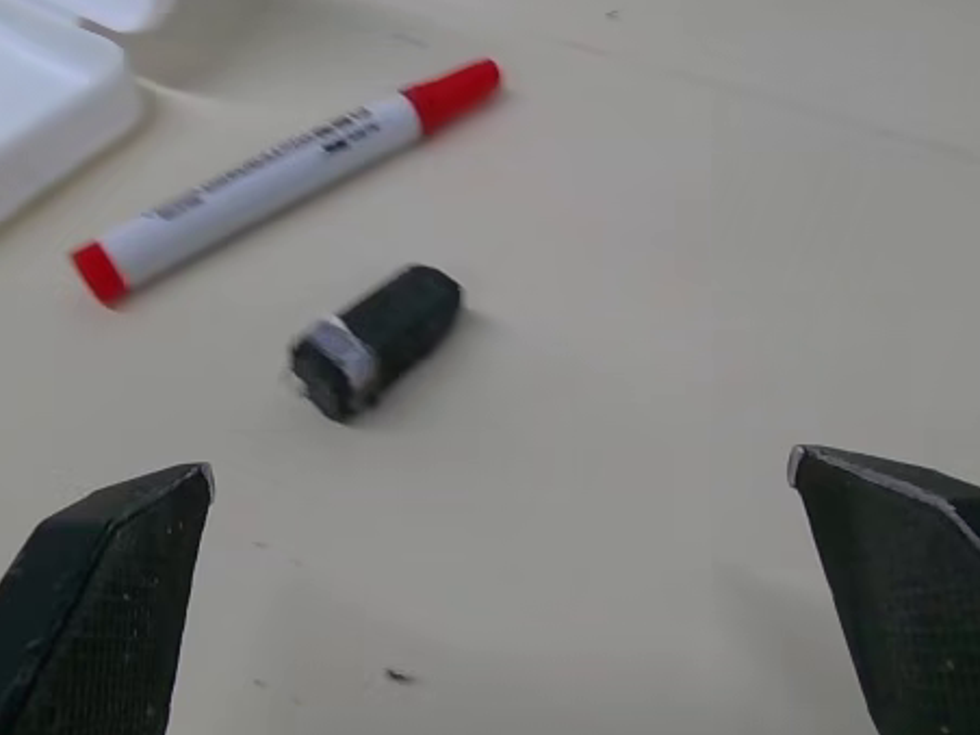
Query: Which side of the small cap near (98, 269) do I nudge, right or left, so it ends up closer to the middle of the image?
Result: left
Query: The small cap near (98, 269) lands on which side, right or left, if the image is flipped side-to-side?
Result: right
